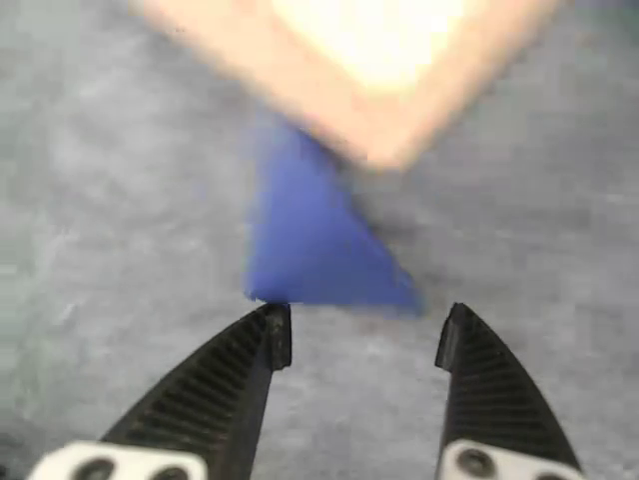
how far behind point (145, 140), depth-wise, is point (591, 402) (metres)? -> 0.038 metres
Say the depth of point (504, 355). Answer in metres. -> 0.099 metres
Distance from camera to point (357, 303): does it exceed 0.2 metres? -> no
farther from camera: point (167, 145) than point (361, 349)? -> no
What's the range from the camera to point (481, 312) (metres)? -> 0.129 metres
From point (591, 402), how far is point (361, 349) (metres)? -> 0.076 metres
